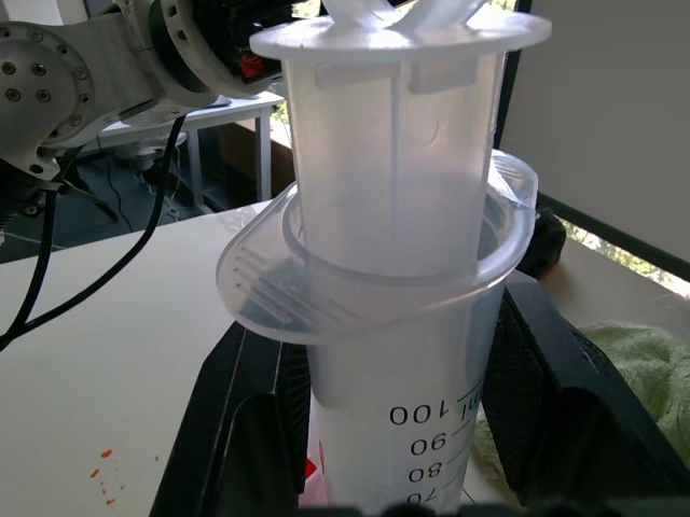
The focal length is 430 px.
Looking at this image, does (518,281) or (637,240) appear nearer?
(518,281)

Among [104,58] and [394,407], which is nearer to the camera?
[394,407]

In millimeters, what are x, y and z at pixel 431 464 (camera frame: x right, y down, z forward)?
(17, 40, 80)

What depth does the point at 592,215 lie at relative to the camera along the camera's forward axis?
79.4 centimetres

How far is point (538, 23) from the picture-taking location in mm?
59

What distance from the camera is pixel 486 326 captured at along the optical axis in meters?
0.07

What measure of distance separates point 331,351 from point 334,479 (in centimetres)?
3.9

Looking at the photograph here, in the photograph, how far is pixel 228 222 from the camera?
2.095ft

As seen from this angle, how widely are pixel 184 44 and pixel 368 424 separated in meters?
0.18

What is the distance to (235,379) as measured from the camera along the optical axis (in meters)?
0.06

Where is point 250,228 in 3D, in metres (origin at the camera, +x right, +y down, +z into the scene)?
(-0.017, -0.005, 0.077)

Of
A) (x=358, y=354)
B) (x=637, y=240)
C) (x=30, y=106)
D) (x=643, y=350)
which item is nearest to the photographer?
(x=358, y=354)

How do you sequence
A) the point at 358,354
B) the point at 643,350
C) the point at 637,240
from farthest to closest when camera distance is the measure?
1. the point at 637,240
2. the point at 643,350
3. the point at 358,354

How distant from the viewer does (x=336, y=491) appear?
0.301ft

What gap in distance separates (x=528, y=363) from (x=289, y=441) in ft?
0.13

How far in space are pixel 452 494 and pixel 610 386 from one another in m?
0.05

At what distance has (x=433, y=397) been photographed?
7.0 cm

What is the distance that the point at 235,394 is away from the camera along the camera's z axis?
61 mm

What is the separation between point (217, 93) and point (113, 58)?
0.05 metres

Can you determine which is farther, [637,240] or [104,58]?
[637,240]

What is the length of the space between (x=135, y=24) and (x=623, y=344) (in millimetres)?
458

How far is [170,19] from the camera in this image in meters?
0.18

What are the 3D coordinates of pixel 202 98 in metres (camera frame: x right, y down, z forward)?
(-0.073, -0.083, 0.220)
